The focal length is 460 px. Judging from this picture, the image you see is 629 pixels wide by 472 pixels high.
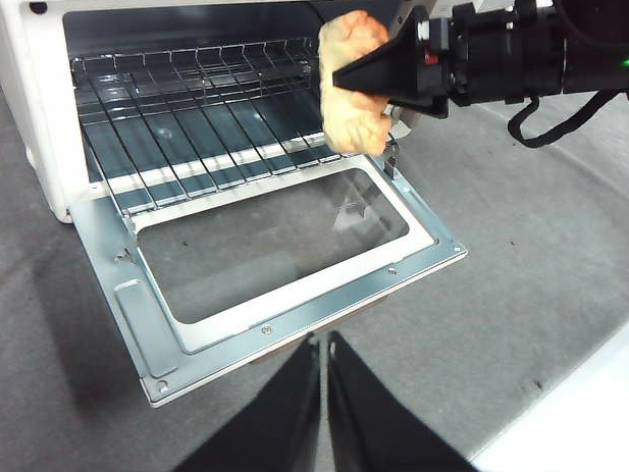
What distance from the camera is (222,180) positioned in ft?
1.324

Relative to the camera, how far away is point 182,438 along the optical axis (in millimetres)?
310

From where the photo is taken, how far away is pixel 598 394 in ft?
1.380

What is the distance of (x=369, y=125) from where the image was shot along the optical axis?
33.4 cm

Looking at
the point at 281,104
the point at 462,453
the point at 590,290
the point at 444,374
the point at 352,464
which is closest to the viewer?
the point at 352,464

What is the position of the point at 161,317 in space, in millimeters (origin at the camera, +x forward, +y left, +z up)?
(308, 100, -54)

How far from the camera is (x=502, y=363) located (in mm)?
413

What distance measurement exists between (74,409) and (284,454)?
288 mm

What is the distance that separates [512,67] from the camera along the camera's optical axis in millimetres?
279

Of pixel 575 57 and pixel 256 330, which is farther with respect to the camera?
pixel 256 330

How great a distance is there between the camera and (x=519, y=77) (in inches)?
11.06

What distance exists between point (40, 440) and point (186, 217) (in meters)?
0.198

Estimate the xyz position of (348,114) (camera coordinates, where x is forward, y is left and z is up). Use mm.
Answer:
(335, -24, 88)

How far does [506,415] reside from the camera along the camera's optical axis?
0.383 metres

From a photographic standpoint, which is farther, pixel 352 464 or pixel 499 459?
pixel 499 459

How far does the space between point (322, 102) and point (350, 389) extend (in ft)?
0.955

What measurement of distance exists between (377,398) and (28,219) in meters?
0.374

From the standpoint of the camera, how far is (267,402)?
0.085 meters

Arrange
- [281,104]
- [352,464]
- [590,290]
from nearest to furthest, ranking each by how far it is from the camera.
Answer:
[352,464] < [281,104] < [590,290]

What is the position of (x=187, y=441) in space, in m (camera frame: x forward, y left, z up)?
(0.309, 0.084, -0.136)

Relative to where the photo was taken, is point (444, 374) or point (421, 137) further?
point (421, 137)

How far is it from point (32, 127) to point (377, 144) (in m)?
0.224

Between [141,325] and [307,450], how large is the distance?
0.237m
